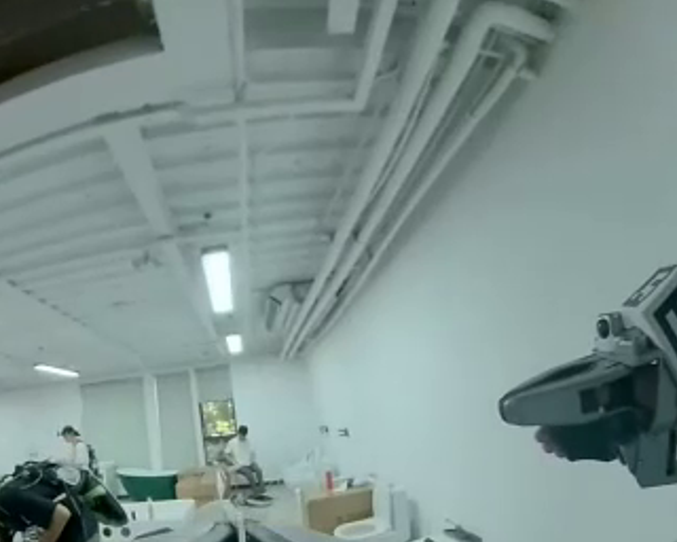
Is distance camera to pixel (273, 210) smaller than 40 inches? No
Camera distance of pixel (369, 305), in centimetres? Looks like 318.7 centimetres.
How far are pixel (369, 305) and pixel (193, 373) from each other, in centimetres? roughly 321.4 centimetres
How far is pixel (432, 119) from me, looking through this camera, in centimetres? The depth is 148.1 centimetres.
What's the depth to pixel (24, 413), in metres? It's 2.890 metres away.
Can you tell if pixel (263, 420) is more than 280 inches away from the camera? No
